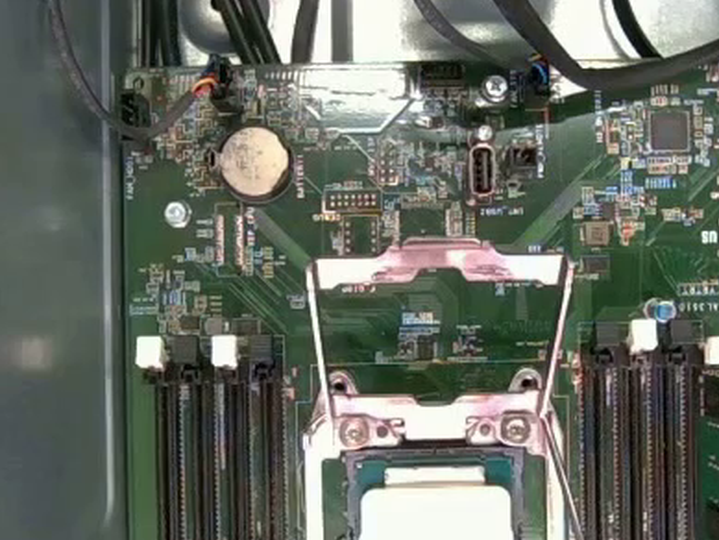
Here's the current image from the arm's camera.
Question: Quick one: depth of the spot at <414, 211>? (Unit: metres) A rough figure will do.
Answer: 0.22 m

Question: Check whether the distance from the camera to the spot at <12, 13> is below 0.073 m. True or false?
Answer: false

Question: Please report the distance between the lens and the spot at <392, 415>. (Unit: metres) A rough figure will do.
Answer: 0.21 m

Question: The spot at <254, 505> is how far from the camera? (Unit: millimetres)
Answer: 213 mm

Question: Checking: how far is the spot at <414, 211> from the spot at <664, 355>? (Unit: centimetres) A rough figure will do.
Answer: 8 cm

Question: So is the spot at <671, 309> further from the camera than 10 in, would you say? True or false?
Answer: false

